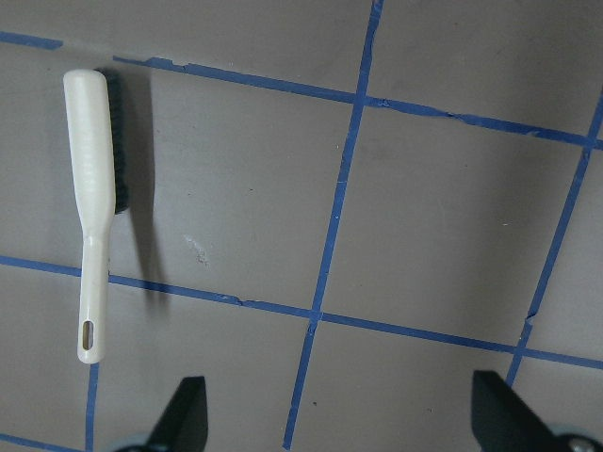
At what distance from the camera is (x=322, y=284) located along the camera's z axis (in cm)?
49.2

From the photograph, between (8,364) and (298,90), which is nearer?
(298,90)

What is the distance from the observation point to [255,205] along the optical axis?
0.471 metres

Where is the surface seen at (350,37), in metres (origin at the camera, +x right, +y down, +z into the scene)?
(0.045, -0.184, 0.426)

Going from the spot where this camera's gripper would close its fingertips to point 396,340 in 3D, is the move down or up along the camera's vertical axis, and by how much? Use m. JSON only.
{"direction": "down", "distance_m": 0.074}

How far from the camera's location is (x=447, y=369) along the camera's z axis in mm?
513

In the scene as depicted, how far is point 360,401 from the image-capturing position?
0.527m

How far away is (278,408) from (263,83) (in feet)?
1.237

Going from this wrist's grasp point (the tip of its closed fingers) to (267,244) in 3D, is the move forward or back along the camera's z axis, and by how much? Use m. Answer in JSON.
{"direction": "forward", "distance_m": 0.322}

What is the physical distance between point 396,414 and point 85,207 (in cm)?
42.0

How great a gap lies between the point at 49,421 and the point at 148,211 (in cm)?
31.2

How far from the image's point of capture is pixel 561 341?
499 mm

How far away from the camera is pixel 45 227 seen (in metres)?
0.486

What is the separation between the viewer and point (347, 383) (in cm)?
52.2

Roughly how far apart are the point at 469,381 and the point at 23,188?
551mm

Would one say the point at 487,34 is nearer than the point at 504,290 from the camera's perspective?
Yes

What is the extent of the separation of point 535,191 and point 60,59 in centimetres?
50.6

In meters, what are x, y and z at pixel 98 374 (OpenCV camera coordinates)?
(-0.248, 0.180, 0.530)

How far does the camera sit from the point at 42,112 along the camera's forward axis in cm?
45.5

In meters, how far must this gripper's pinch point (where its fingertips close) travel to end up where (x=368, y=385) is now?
0.390

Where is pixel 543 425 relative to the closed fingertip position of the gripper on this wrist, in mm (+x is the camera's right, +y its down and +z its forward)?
(49, -8, -51)

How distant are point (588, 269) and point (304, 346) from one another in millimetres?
325

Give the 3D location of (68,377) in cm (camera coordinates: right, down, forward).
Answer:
(-28.7, 18.4, 53.3)

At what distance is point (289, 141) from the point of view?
0.453m

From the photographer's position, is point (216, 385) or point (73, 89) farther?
point (216, 385)

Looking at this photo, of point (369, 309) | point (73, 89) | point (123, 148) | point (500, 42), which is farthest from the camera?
point (369, 309)

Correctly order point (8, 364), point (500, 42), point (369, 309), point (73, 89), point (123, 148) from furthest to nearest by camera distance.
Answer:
point (8, 364) > point (369, 309) > point (123, 148) > point (500, 42) > point (73, 89)
